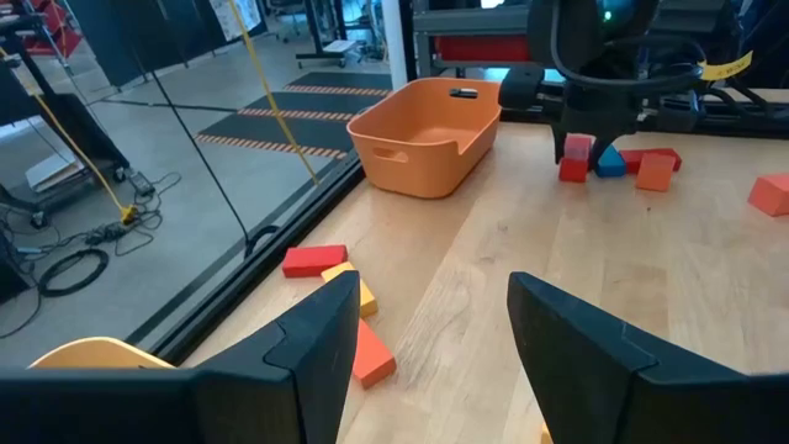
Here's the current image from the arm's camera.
Which side of the photo is the small light-blue block seen at (609, 168) not on, right or left?
A) left
B) right
A
If a vertical line through the gripper splits the frame and I delete the piece lacking the small light-blue block seen at (609, 168), is it the right or left piece that gets deleted?
A) left
B) right
A
If this photo were printed on thin paper and viewed from the printed side, on which side would the orange cube seen at (768, 197) be: left or right?
A) right
B) left
A
